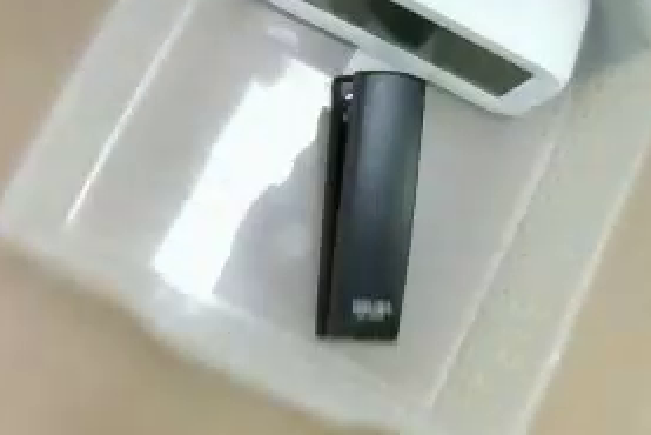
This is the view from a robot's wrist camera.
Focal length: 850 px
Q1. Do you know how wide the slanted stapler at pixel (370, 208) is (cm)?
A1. It measures about 3.9 centimeters.

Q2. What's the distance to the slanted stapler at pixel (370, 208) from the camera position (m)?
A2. I'd estimate 0.353 meters.

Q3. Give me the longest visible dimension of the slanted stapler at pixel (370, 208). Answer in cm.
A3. I make the slanted stapler at pixel (370, 208) about 11.3 centimeters.

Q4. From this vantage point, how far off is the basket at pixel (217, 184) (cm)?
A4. It's about 37.1 centimeters away.

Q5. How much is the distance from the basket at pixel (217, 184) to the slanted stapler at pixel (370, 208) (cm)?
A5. That's roughly 7.1 centimeters.

